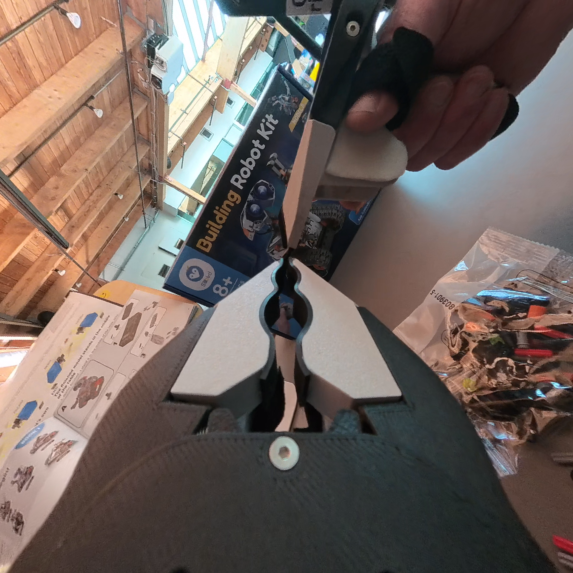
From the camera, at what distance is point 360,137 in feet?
0.420

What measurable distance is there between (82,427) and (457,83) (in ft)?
1.507

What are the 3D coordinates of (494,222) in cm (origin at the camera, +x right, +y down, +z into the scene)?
(17.8, -5.5, 20.6)

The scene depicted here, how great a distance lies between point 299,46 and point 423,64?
412.2 cm

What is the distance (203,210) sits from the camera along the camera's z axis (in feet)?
1.037

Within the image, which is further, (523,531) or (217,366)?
(217,366)

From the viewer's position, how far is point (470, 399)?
0.155 meters

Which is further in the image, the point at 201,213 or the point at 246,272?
the point at 246,272

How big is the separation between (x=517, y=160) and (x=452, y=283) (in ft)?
0.428

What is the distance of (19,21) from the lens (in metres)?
2.354

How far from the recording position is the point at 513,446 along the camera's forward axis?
13.4 centimetres

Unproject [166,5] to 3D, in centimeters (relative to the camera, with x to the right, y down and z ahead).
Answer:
(-164.2, -385.6, 330.2)

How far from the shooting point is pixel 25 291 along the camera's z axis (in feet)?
13.929

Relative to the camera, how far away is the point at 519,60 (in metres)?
0.131

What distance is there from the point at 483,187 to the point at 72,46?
4922 millimetres

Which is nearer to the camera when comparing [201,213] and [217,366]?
[217,366]

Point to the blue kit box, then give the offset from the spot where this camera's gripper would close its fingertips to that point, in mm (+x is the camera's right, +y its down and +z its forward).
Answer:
[235, 217], offset (-70, -80, 178)

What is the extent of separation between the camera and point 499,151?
234 mm
